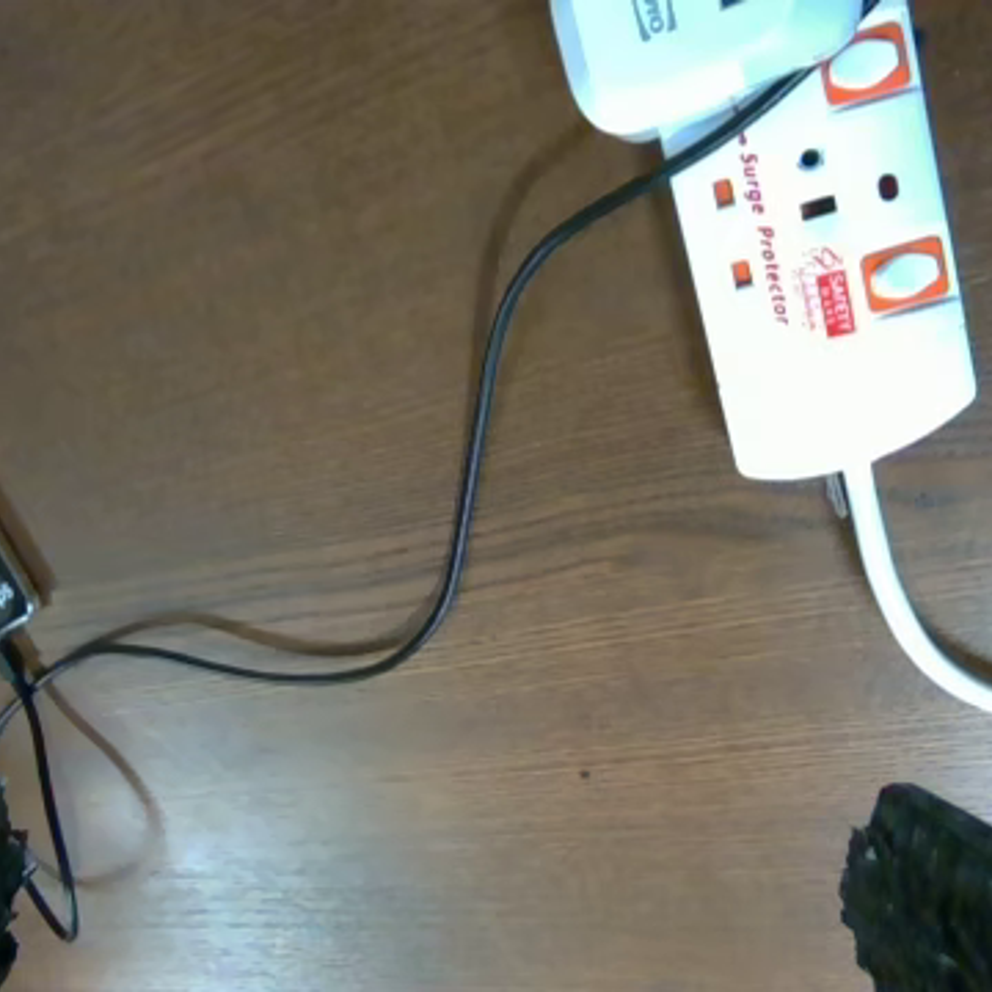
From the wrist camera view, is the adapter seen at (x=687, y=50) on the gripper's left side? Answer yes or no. no
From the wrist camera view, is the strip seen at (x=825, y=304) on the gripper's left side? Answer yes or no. no
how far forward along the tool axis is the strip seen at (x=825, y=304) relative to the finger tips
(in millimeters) About 169 millimeters, forward only.
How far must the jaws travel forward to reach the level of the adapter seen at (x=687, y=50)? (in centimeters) Approx. 16.2 centimeters.
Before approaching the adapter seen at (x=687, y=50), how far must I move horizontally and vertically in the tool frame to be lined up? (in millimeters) Move 56 millimeters right and 79 millimeters up.
